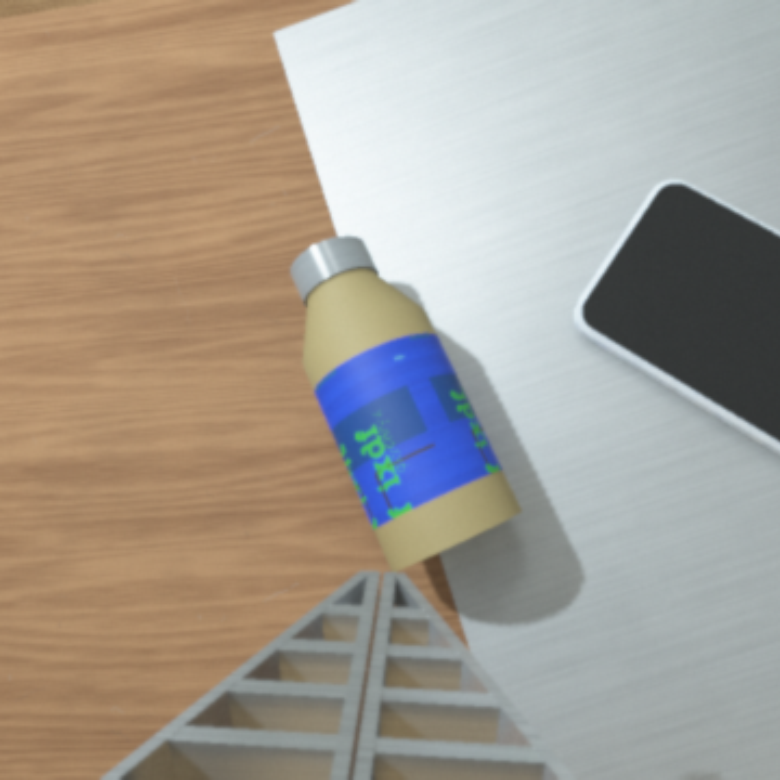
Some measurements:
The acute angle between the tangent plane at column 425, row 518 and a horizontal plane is 10°.
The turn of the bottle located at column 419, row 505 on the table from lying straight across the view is 66°.
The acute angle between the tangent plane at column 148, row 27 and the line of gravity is 90°.
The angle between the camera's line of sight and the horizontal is 76°.
